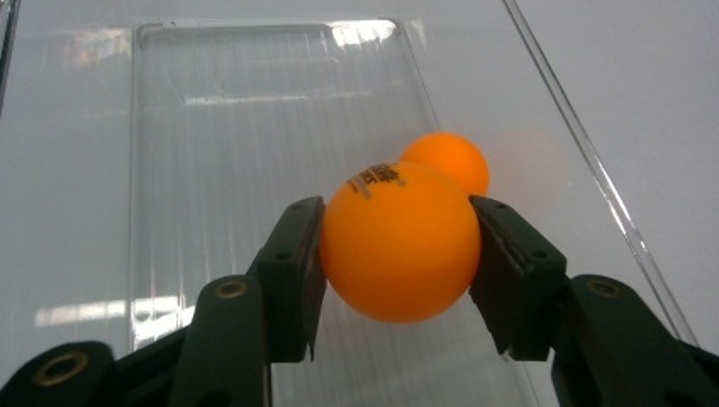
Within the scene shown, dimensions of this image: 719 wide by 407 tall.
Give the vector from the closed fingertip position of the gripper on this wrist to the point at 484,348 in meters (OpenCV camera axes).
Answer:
(0.045, 0.056, 0.046)

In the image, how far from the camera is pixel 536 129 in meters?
0.22

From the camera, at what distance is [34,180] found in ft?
0.52

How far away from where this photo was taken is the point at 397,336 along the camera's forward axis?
0.513 feet

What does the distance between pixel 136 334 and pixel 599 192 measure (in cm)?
23.8

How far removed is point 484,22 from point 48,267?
27.6 centimetres

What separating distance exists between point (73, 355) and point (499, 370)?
15.3cm

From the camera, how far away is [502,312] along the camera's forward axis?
77mm

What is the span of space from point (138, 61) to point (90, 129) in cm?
4.5

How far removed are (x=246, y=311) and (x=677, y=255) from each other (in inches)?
9.15

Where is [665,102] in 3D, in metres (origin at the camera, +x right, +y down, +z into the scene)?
(0.206, -0.068, 0.246)

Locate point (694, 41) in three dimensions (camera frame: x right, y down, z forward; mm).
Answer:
(254, -123, 278)

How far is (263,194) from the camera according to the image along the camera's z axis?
0.567ft

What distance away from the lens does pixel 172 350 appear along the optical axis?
0.07 metres

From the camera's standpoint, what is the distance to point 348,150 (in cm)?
19.0

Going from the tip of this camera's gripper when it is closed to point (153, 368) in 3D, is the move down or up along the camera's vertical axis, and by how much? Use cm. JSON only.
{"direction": "down", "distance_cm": 2.1}

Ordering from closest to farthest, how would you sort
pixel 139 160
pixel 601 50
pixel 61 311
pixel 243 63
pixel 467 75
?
pixel 61 311, pixel 139 160, pixel 243 63, pixel 467 75, pixel 601 50

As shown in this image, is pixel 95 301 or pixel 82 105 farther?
pixel 82 105

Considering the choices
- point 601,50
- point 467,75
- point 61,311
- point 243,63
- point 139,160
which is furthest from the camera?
point 601,50

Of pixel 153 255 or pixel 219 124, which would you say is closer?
pixel 153 255

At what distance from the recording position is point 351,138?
0.634 feet

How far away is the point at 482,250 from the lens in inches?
3.34

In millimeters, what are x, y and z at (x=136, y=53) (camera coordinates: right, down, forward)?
(-118, -80, 193)

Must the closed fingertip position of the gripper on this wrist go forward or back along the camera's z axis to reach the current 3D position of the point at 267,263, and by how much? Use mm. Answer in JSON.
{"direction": "back", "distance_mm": 41}

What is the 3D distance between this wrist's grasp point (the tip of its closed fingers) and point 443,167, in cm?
3.9

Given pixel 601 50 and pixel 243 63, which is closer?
pixel 243 63

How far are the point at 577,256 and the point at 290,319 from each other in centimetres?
16.8
